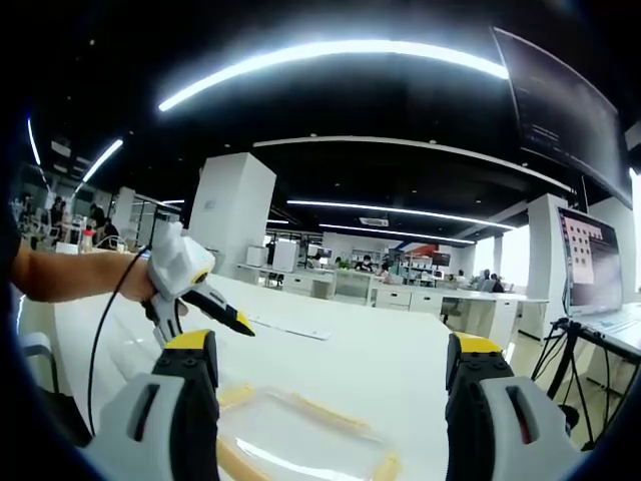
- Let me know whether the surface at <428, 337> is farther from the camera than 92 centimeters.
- No.
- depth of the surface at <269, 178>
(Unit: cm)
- About 376.8 centimeters.
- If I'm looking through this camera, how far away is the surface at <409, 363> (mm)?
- The depth is 414 millimeters.
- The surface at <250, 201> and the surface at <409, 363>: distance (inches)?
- Around 134.1 inches, point to point.
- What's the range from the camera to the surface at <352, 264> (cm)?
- I'd estimate 523.7 centimeters.
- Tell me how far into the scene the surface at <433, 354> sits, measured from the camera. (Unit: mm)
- That's 466 millimeters.
